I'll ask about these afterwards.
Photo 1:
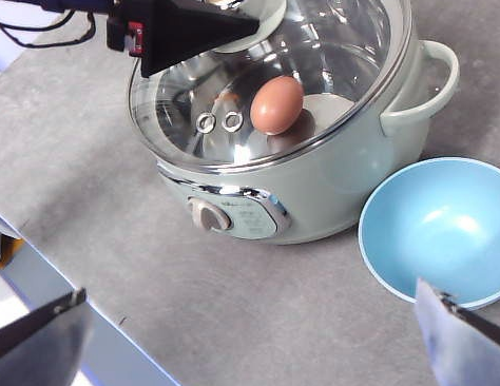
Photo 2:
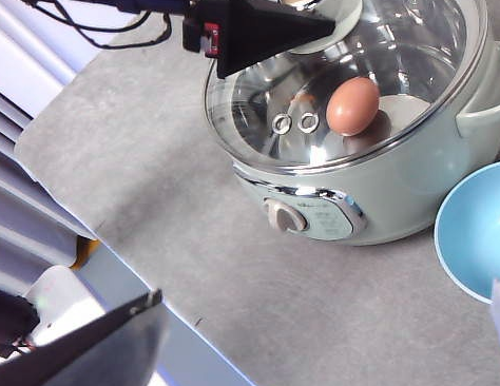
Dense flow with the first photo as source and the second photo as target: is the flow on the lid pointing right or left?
Right
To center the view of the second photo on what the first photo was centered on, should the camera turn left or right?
Right
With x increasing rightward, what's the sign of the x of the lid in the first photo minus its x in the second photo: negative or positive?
Negative
